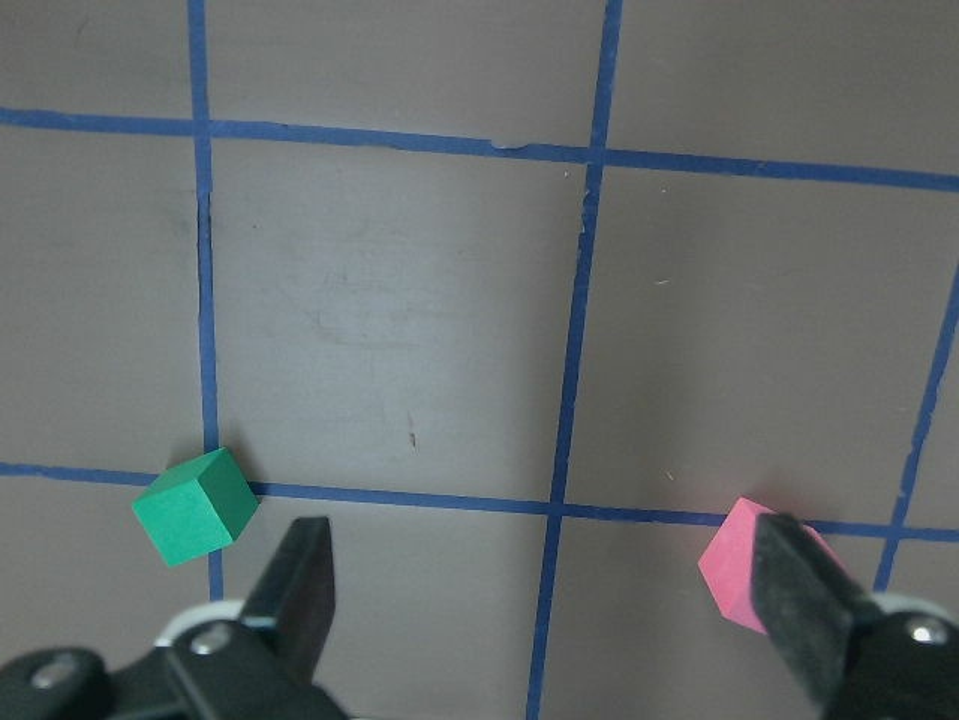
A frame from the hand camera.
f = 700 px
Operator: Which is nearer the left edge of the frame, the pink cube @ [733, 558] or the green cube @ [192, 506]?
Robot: the green cube
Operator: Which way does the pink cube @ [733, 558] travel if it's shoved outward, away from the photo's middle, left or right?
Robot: right
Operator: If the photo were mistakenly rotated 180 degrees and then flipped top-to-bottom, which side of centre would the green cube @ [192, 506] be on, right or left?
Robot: right
